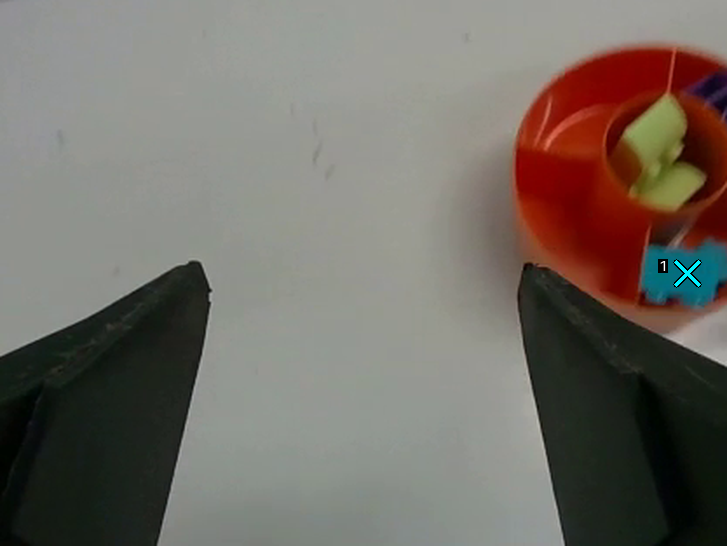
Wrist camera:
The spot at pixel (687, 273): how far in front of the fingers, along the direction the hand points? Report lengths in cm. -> 9 centimetres.
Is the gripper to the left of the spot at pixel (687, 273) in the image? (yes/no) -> Yes.
